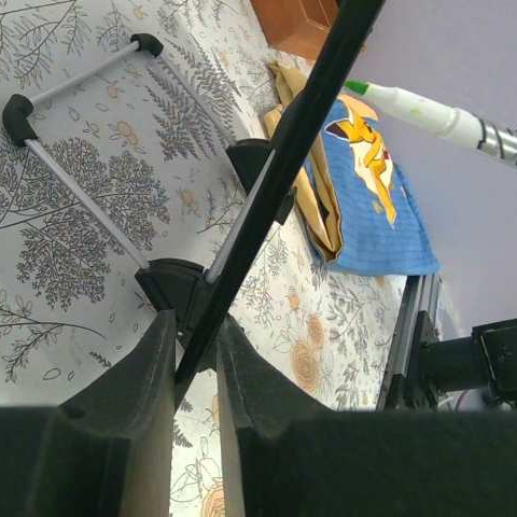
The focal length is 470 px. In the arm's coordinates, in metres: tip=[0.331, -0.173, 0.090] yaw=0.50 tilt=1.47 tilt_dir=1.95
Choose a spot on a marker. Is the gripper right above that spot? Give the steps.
Marker: pixel (471, 131)
Where the gripper would land: (56, 373)
Error right in the picture ≈ 0.027 m
Error up in the picture ≈ 0.046 m
Picture right, in the arm's axes = (cos(yaw), sin(yaw)) = (cos(0.50), sin(0.50)) = (0.878, 0.479)
Picture up, in the arm's axes = (-sin(yaw), cos(yaw)) = (-0.479, 0.878)
Move = error right * picture right + error up * picture up = 0.027 * (0.878, 0.479) + 0.046 * (-0.479, 0.878) = (0.002, 0.053) m
Target = tip + move = (0.331, -0.173) + (0.002, 0.053) = (0.333, -0.120) m
Length of the move = sqrt(0.002^2 + 0.053^2) = 0.053 m
Lined up (within 0.02 m)? 0.053 >= 0.02, so no
